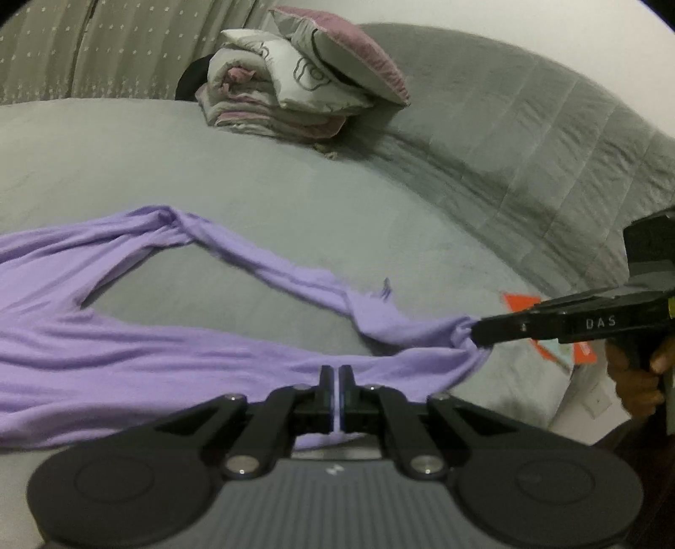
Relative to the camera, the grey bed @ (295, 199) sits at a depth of 21.0 inches.
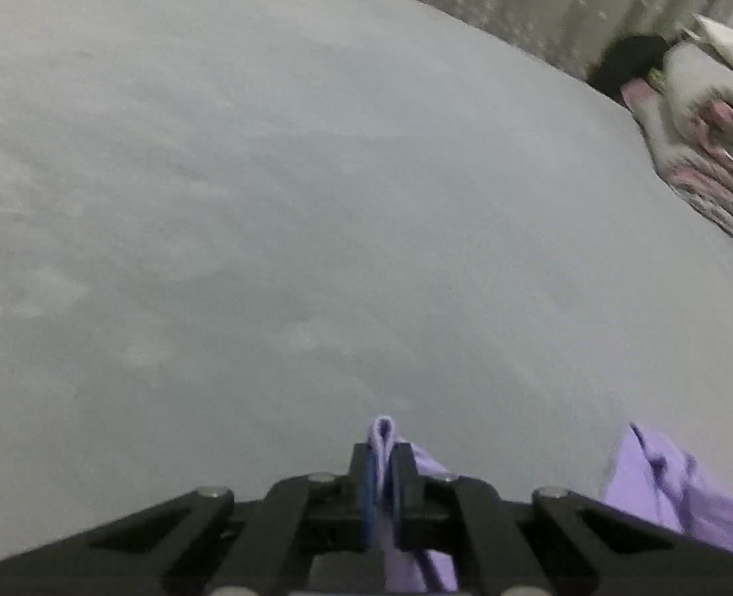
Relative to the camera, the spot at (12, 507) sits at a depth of 5.6 inches.
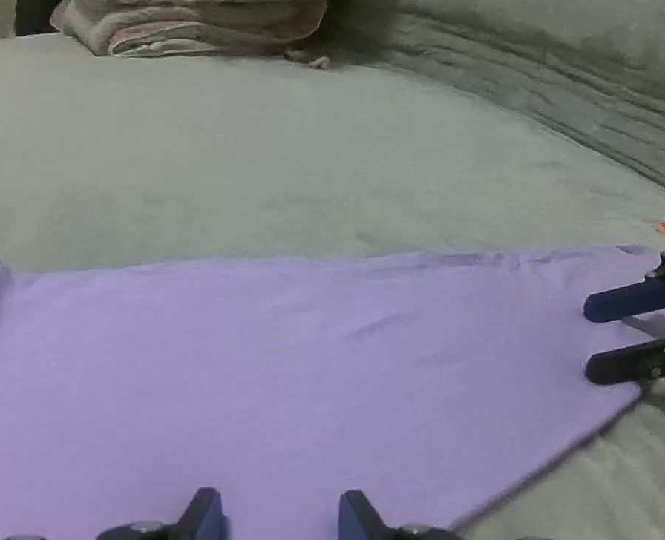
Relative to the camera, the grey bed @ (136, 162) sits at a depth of 15.4 inches.
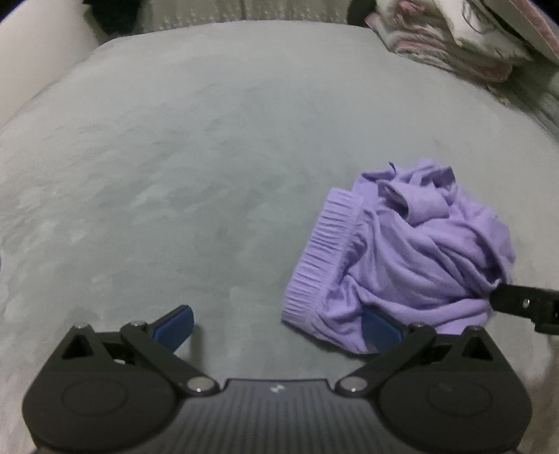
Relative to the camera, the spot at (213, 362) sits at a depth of 6.2 inches.
